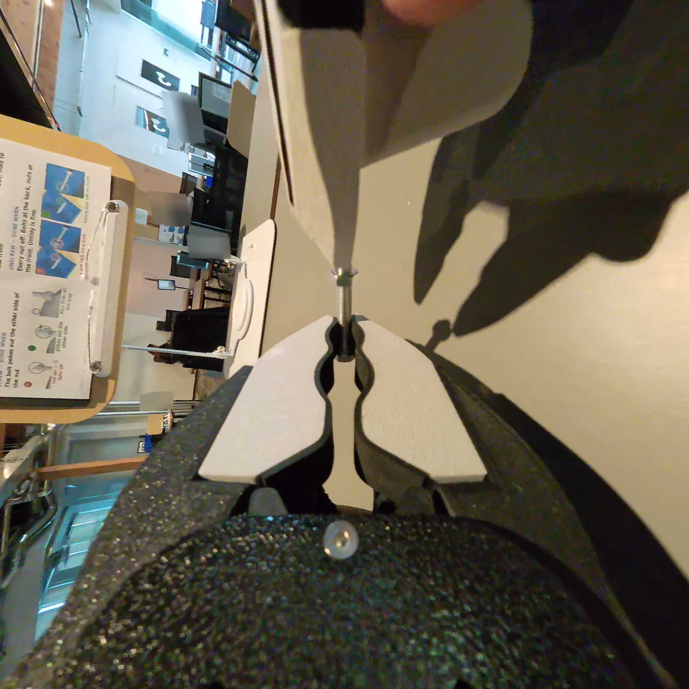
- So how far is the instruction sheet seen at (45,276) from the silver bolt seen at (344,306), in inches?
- 16.1 inches.
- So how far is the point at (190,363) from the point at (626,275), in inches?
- 112.8 inches.
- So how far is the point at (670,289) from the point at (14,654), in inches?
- 332.2 inches.
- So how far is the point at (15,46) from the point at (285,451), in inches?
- 279.4 inches.
